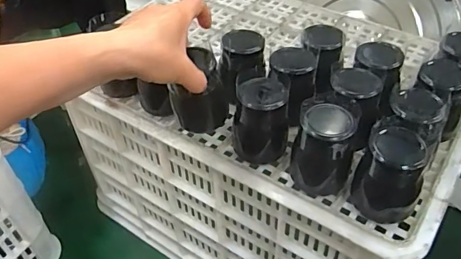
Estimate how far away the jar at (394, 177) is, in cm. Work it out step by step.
Endpoints: (409, 129), (372, 220)
Real size ≈ 10.4 cm
Apparent size = sqrt((409 - 372)^2 + (220 - 129)^2) = 98 px
Focal length ≈ 430 px
Distance = focal length * real size / apparent size = 430 * 10.4 / 98 = 45.6 cm
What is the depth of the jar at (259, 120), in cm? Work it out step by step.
Endpoints: (261, 77), (260, 164)
Real size ≈ 10.5 cm
Apparent size = sqrt((261 - 260)^2 + (164 - 77)^2) = 87 px
Distance = focal length * real size / apparent size = 430 * 10.5 / 87 = 51.9 cm
